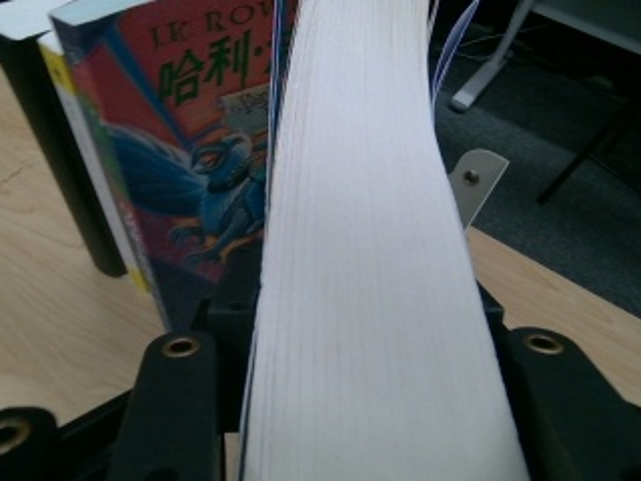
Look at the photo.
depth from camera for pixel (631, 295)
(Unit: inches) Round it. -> 50 inches.
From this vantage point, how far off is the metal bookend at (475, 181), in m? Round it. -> 0.26 metres.
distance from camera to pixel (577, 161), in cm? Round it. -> 134 centimetres.
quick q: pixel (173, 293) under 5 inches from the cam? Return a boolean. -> False
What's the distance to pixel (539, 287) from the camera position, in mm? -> 416 millimetres.
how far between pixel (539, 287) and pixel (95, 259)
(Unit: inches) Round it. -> 15 inches.
